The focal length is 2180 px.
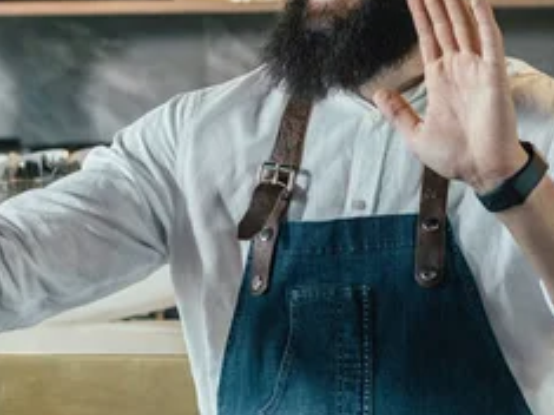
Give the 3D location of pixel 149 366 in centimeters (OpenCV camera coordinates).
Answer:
(-14, 17, 234)

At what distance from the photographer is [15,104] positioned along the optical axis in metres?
4.70

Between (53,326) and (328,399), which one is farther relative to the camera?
(53,326)

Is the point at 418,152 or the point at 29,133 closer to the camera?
the point at 418,152

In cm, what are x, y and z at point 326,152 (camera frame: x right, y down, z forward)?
(5, -5, 211)

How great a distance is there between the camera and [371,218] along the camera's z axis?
206 centimetres

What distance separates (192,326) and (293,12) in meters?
0.33

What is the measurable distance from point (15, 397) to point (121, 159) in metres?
0.32

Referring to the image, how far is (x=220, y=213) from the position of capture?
2.14 metres

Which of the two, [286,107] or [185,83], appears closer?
[286,107]

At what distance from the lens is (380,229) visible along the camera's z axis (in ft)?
6.71

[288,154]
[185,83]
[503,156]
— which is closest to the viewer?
[503,156]

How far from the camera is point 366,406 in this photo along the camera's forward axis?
6.55ft

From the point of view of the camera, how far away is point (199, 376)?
2.16 m

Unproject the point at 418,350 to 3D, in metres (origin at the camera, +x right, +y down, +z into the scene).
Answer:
(0.13, 0.13, 2.00)

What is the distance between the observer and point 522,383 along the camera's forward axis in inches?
80.6

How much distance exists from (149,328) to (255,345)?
558 mm

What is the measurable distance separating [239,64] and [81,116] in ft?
1.20

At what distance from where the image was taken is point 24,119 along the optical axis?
470 centimetres

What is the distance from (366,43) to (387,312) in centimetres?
27

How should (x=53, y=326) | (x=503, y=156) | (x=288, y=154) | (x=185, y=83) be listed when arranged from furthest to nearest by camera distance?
(x=185, y=83) > (x=53, y=326) > (x=288, y=154) > (x=503, y=156)

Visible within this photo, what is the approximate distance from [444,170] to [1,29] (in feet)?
9.81

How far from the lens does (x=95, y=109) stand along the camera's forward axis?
185 inches
